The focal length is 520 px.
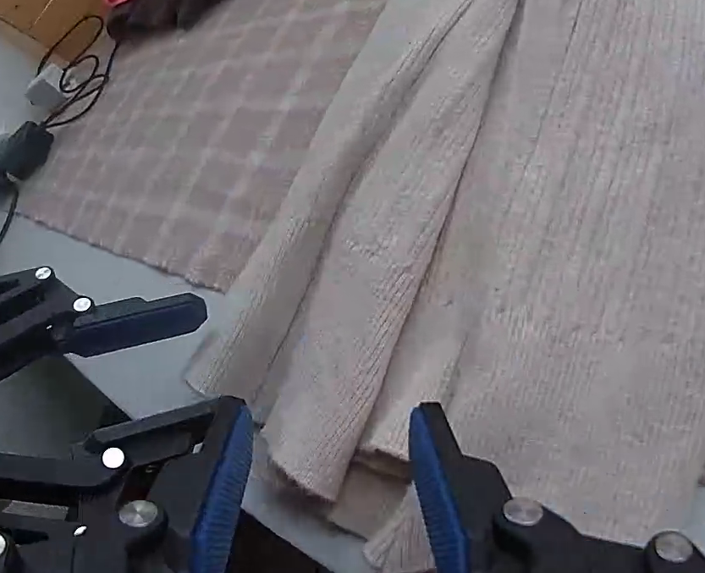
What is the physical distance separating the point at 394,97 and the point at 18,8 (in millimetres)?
584

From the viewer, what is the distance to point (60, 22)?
54.3 cm

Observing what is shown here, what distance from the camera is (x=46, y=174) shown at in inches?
18.44

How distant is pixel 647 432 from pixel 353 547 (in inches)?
4.26

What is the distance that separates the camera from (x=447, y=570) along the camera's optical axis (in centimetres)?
7.8

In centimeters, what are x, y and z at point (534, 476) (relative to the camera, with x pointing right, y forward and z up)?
(5.7, 14.8, -5.9)

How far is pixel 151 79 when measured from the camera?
0.414m

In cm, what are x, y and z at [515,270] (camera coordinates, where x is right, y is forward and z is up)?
(5.6, 17.3, 0.5)

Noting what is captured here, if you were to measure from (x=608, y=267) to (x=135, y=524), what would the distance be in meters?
0.156

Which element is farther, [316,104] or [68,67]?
[68,67]

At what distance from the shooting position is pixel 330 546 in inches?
6.93

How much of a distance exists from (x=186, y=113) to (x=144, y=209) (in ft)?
0.261

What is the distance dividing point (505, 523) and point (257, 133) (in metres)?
0.263

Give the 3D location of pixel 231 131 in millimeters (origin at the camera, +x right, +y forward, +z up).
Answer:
(-75, 307, 96)

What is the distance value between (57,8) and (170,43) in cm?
28.2

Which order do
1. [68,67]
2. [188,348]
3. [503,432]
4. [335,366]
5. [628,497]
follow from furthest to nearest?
[68,67] > [188,348] > [335,366] > [503,432] > [628,497]

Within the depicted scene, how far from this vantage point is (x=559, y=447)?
149 millimetres

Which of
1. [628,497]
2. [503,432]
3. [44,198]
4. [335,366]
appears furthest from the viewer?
[44,198]

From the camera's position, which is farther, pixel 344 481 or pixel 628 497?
pixel 344 481

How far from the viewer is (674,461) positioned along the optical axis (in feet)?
0.419

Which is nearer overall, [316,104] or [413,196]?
[413,196]

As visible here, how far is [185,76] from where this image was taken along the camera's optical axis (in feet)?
1.239

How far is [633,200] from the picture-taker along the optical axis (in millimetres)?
163
